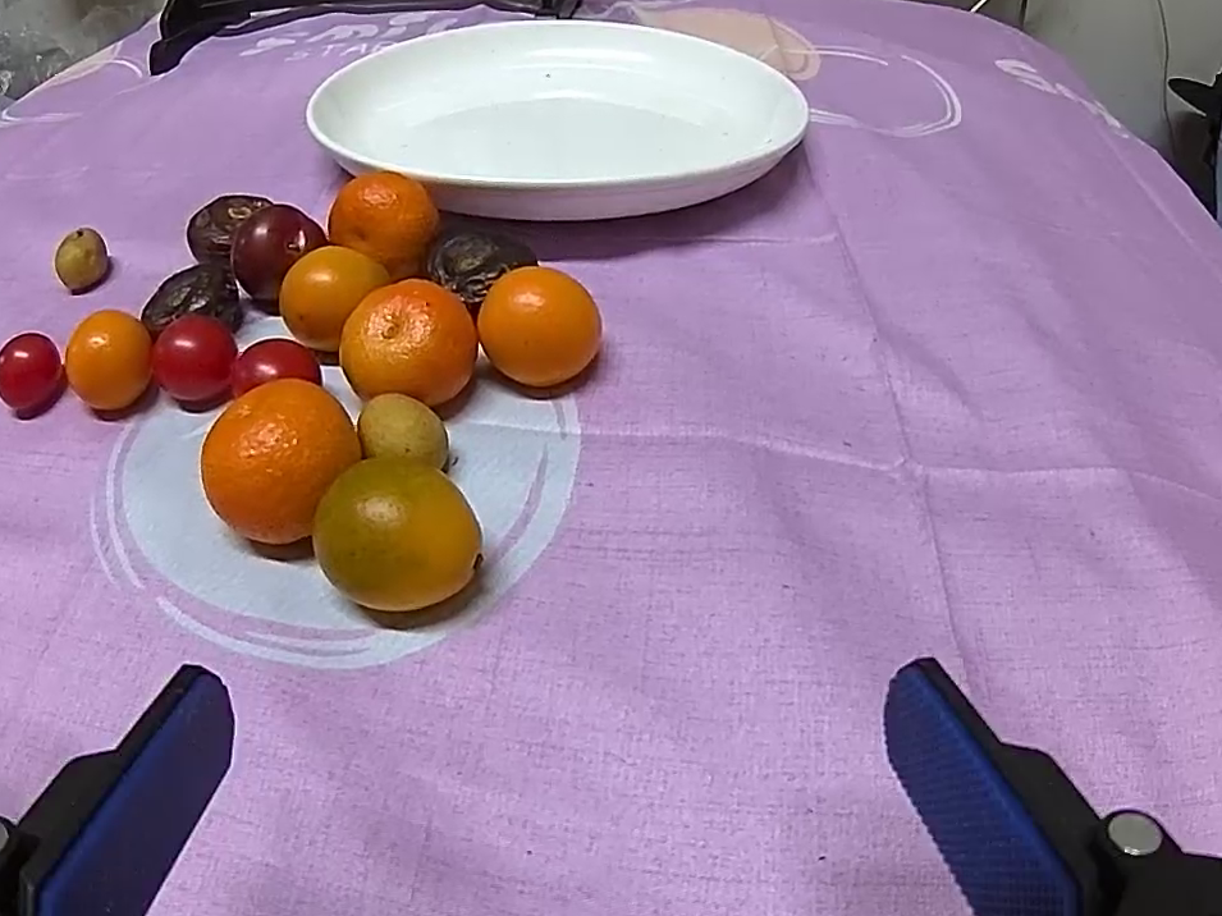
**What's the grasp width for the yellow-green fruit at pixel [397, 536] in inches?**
1.6

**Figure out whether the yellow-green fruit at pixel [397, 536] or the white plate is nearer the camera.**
yellow-green fruit

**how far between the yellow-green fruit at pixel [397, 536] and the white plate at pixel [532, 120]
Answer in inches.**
11.9

